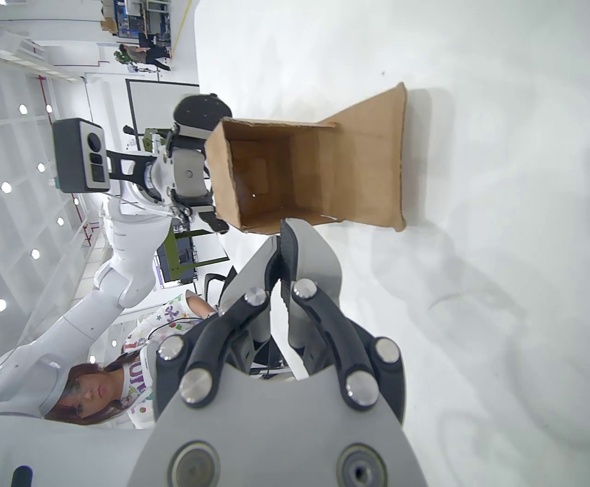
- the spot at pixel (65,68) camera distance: 412.8 centimetres
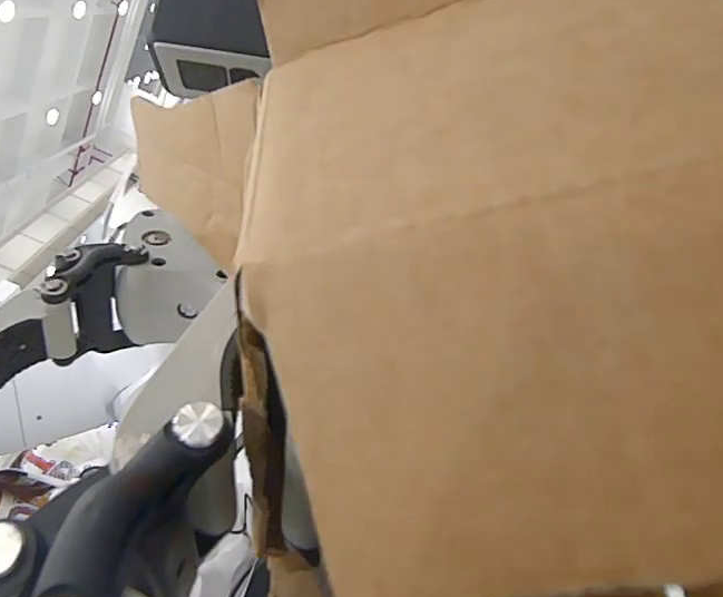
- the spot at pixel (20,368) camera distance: 16.5 centimetres
